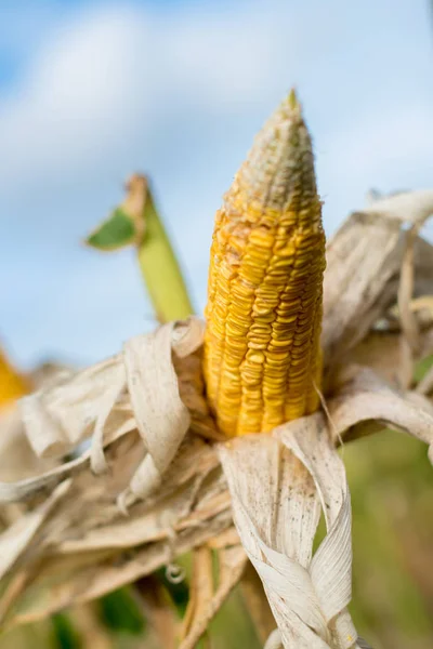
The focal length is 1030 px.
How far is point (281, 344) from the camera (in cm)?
44.9
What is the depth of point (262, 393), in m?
0.482
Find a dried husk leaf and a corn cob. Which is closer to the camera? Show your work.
Dried husk leaf: pixel (296, 528), depth ≈ 46.5 cm
Corn cob: pixel (269, 286), depth ≈ 42.1 cm
Comparison: 42.1 < 46.5
Answer: corn cob
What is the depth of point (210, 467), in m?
0.508
